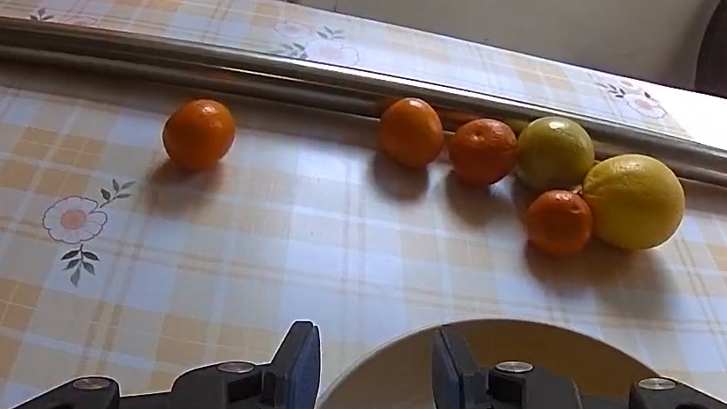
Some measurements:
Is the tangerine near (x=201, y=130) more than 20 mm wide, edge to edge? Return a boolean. true
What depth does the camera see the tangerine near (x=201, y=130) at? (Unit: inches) Maybe 12.7 in.
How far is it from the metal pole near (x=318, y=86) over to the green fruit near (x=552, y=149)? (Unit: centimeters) 14.2 cm or so.
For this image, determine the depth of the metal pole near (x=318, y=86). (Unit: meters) It's 0.389 m away.
